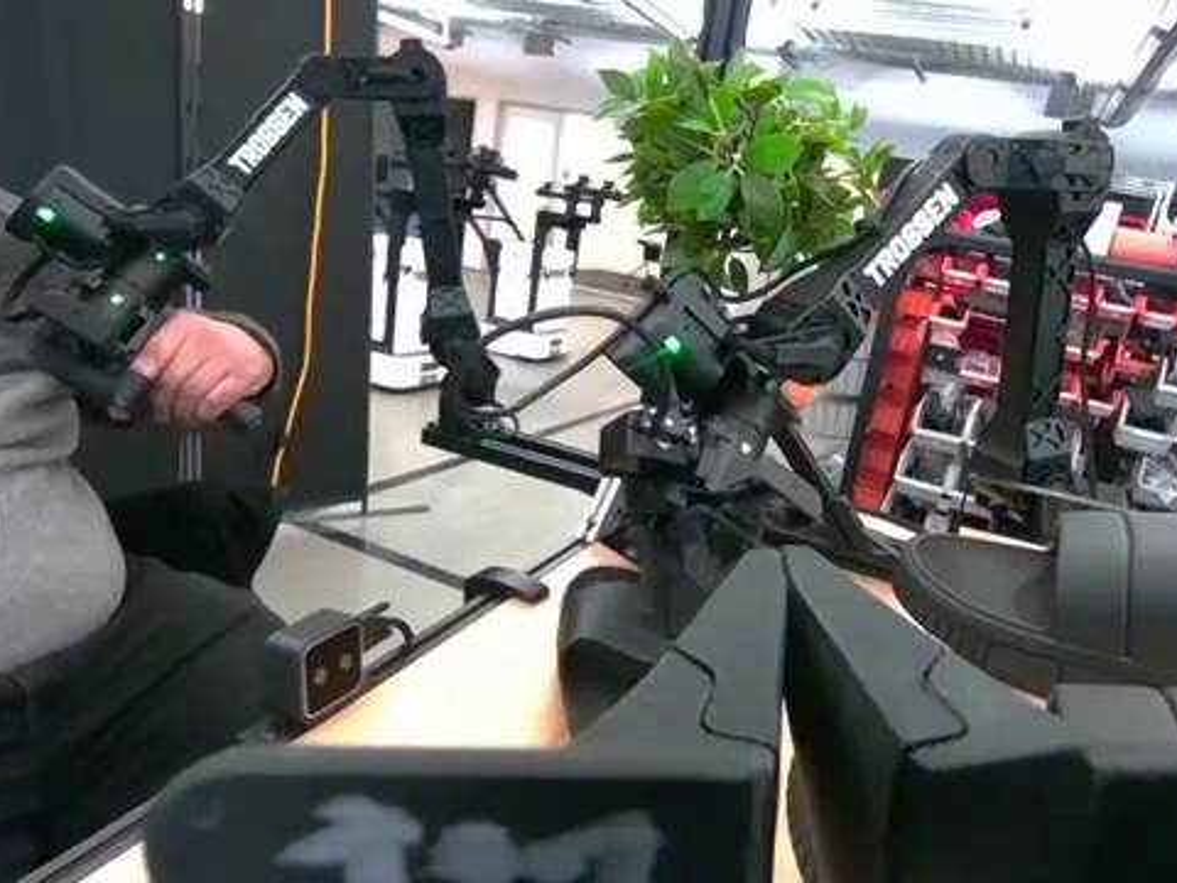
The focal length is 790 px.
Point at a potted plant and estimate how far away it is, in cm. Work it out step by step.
Pixel: (754, 170)
Endpoints: (693, 55), (805, 256)
Size in pixels = √((805 − 693)² + (256 − 55)²) = 230 px
True size ≈ 16.0 cm
Distance = focal length × true size / size in pixels = 790 × 16.0 / 230 = 55.0 cm
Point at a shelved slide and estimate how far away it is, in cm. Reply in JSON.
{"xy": [1151, 604], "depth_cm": 26.2}
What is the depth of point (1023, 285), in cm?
64.7
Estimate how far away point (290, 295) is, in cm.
199.9
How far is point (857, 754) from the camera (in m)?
0.071
